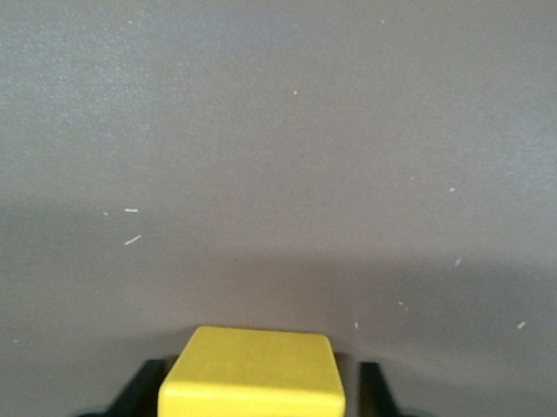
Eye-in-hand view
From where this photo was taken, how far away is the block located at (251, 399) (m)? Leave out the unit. 0.108
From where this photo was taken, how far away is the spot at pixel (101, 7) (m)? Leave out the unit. 0.148
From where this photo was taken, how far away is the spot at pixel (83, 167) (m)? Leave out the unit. 0.151
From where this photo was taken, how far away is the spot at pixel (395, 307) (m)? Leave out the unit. 0.152
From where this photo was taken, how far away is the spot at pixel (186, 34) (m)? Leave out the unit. 0.148
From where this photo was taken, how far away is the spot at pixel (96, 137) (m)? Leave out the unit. 0.150
